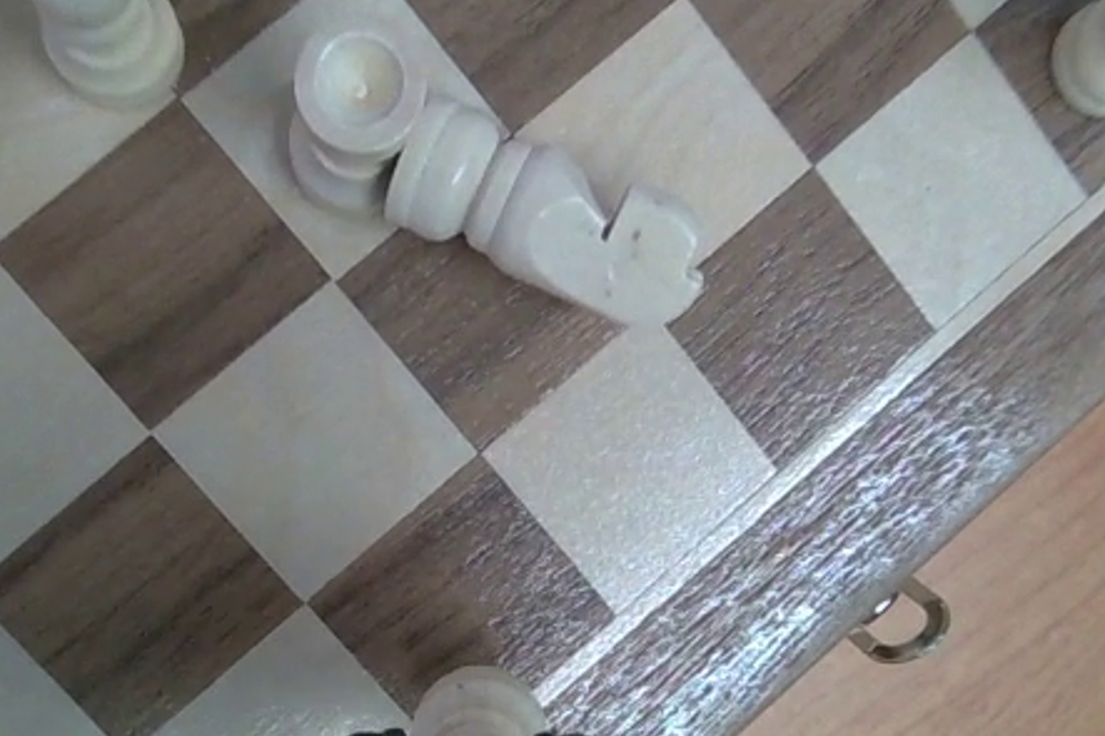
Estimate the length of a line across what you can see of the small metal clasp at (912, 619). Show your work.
True size ≈ 1.4 cm
Endpoints: (872, 657), (938, 596)
Apparent size = √((938 − 872)² + (657 − 596)²) = 90 px
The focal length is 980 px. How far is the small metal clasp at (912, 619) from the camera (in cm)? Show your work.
Depth = focal length × true size / apparent size = 980 × 1.4 / 90 = 15.2 cm
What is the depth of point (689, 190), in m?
0.133
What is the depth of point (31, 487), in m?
0.123
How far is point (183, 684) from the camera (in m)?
0.128
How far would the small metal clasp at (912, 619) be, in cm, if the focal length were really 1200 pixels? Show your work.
Depth = focal length × true size / apparent size = 1200 × 1.4 / 90 = 18.7 cm
